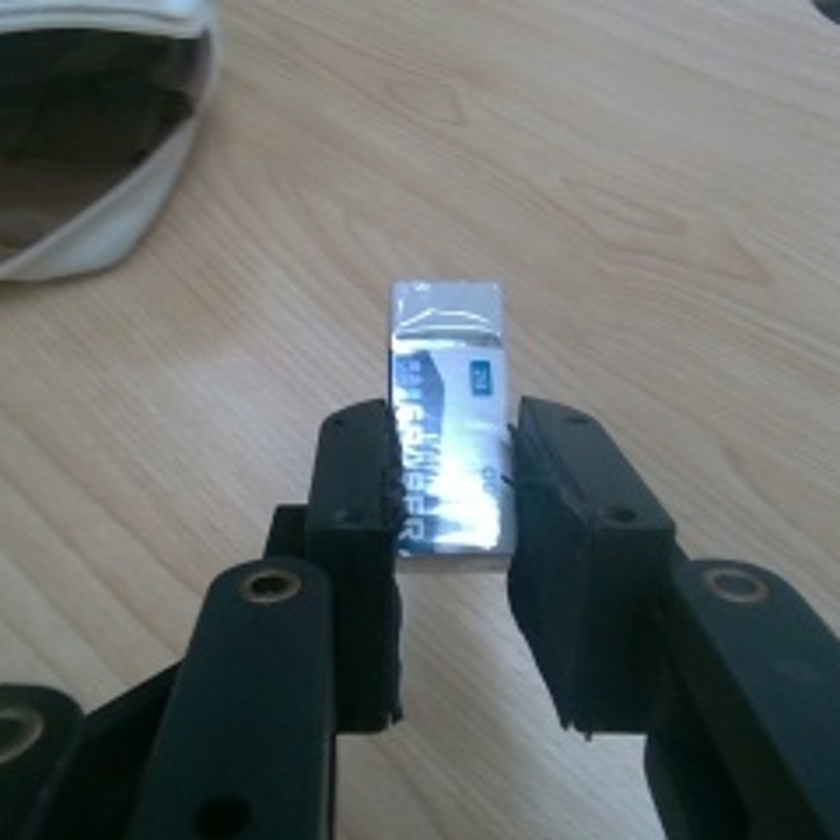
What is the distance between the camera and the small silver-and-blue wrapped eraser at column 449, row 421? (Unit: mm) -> That's 92 millimetres.
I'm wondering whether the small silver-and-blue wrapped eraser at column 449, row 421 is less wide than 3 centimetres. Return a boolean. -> True
